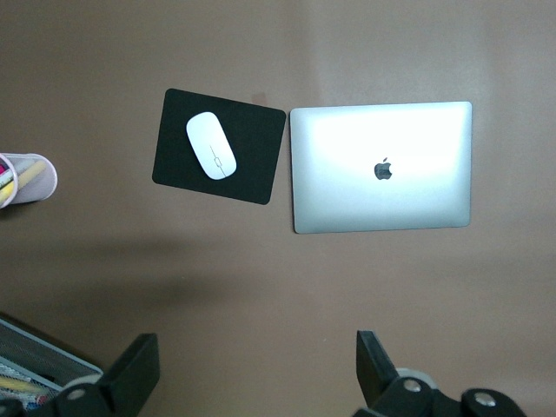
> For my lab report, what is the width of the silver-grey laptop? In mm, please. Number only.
209
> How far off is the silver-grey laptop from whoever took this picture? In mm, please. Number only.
567
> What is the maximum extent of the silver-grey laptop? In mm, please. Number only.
301
